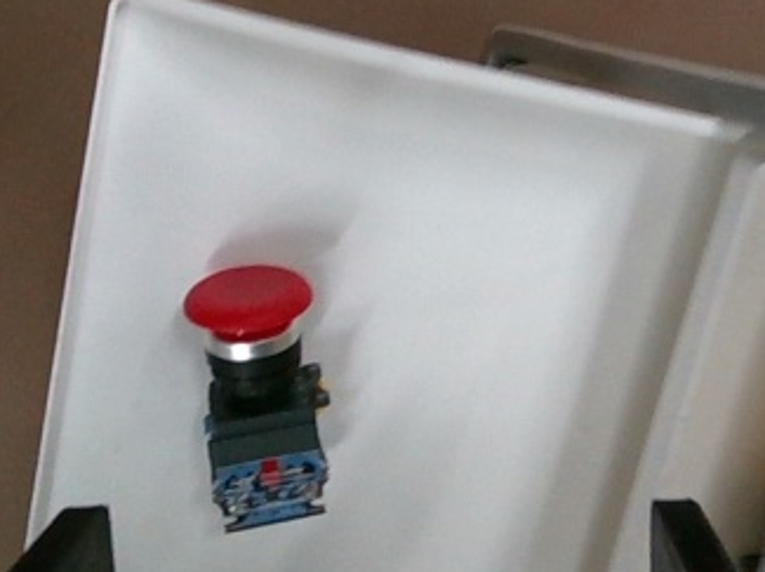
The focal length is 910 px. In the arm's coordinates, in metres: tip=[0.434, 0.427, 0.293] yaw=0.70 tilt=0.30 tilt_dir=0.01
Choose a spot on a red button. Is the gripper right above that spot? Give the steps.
Red button: at (245, 302)
Where the gripper would land: (304, 250)
Error right in the image ≈ -0.020 m
Error up in the image ≈ -0.007 m
Image right, in the arm's axes = (cos(yaw), sin(yaw)) = (cos(0.70), sin(0.70)) = (0.765, 0.644)
Image up, in the arm's axes = (-sin(yaw), cos(yaw)) = (-0.644, 0.765)
Move = error right × image right + error up × image up = -0.020 × (0.765, 0.644) + (-0.007) × (-0.644, 0.765) = (-0.011, -0.018) m
New position = tip + move = (0.434, 0.427) + (-0.011, -0.018) = (0.423, 0.409) m
Length of the move = √((-0.011)² + (-0.018)²) = 0.021 m
Lined up (within 0.02 m)? 0.021 ≥ 0.02, so no
